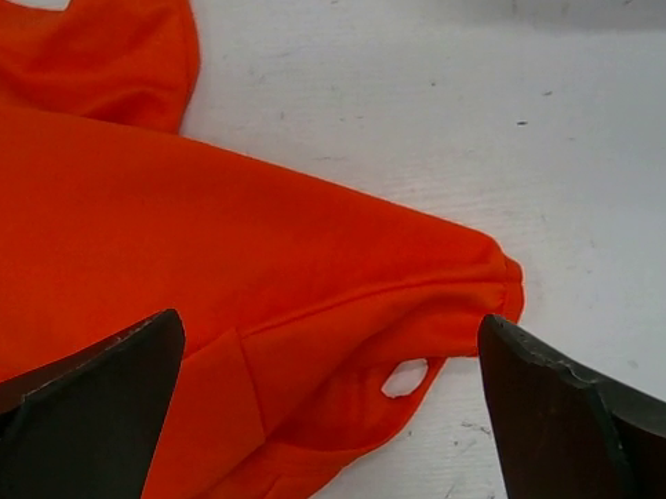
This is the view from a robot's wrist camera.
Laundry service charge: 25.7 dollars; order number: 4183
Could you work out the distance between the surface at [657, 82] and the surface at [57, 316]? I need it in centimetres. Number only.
32.6

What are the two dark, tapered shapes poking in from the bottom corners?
The gripper's fingers

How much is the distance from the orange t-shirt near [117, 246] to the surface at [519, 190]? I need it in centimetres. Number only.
20.3

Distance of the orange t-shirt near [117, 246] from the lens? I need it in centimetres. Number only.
25.5

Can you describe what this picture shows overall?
A bright orange-red piece of fabric with visible seams lies partly folded on a white, scuffed surface. Two dark gripper fingers reach in from the lower left and lower right corners.

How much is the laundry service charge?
25.7 dollars

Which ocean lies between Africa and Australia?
The Indian Ocean lies between Africa and Australia.

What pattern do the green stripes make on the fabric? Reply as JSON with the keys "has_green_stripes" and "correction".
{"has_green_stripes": false, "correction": "The fabric has no green stripes; it is plain orange-red."}

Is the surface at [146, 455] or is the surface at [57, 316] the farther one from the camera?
surface at [57, 316]

